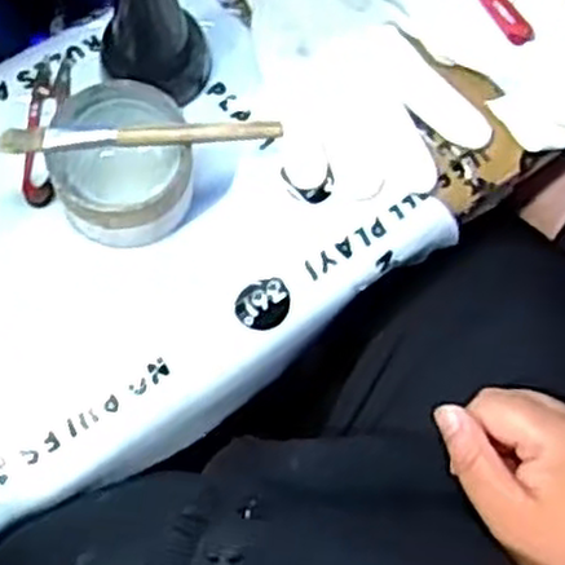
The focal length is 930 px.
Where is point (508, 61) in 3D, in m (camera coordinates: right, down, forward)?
(0.149, -0.147, 0.611)

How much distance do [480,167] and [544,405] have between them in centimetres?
17.8

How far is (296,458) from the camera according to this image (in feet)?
1.631

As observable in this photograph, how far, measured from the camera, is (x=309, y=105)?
0.586 meters

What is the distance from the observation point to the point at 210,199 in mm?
568

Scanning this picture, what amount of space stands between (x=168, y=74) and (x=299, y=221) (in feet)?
0.405

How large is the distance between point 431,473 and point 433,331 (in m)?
0.131

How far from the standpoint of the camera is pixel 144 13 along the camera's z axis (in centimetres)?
51.8

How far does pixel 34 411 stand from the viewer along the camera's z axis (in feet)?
1.716

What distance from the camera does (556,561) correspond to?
1.493 feet

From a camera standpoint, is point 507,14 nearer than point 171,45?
No

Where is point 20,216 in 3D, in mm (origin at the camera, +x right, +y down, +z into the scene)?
(-159, -40, 557)

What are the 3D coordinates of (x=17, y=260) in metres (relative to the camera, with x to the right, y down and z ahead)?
(-0.158, -0.014, 0.551)

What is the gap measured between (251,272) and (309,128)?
0.334 ft

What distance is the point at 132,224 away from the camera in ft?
1.703

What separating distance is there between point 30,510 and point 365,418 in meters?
0.212

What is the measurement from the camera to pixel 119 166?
1.802 feet

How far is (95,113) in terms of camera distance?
53.5 cm

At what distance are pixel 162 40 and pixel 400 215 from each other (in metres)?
0.180
